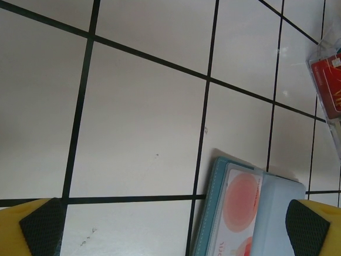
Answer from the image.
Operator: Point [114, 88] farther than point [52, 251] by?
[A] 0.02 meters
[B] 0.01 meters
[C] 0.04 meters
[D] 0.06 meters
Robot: [D] 0.06 meters
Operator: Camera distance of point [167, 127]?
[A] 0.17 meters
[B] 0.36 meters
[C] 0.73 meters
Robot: [A] 0.17 meters
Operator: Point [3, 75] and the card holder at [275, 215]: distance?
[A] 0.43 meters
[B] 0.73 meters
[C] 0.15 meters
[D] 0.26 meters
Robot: [D] 0.26 meters
